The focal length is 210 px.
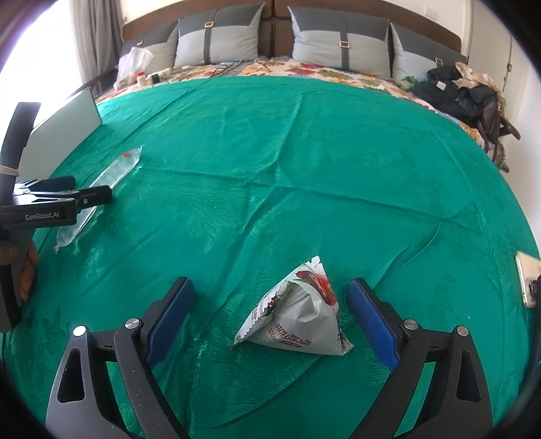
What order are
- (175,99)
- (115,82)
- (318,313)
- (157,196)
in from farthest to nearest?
(115,82)
(175,99)
(157,196)
(318,313)

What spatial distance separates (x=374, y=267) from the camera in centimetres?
11.8

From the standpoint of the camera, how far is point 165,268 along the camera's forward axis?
0.121 metres

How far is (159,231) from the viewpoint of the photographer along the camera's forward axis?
139 mm

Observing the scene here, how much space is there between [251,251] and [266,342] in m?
0.058

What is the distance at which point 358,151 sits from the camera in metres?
0.196

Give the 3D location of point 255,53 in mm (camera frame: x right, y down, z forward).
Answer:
(-71, -964, 886)

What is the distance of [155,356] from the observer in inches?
2.29

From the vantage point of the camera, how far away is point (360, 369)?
8.3 cm

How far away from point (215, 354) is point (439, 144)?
0.380m

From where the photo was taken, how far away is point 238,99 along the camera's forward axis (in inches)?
11.60

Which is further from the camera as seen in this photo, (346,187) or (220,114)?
(220,114)

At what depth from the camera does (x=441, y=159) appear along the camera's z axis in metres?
0.199

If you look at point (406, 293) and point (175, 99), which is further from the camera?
point (175, 99)

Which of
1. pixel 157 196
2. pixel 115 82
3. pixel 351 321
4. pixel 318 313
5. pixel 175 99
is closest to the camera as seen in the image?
pixel 318 313

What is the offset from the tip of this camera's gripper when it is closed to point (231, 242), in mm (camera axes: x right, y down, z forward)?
(-24, -25, 4)

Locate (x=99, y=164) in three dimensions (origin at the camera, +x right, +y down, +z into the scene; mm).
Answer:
(-229, -81, 207)

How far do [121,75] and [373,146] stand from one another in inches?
62.90

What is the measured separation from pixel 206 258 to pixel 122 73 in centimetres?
159.2

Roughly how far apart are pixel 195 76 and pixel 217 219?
0.916m

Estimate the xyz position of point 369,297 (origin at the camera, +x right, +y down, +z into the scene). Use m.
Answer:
(0.049, 0.036, 0.087)

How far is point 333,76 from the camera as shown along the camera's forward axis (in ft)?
2.260

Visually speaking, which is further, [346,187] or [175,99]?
[175,99]

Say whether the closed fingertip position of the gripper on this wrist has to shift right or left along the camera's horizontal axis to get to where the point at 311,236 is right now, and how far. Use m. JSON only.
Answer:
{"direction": "right", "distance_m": 0.028}

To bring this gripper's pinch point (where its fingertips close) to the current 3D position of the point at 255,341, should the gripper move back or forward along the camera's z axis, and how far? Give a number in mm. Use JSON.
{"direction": "back", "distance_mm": 43}

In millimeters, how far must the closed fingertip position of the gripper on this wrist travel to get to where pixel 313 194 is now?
74

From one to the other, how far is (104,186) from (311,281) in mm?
198
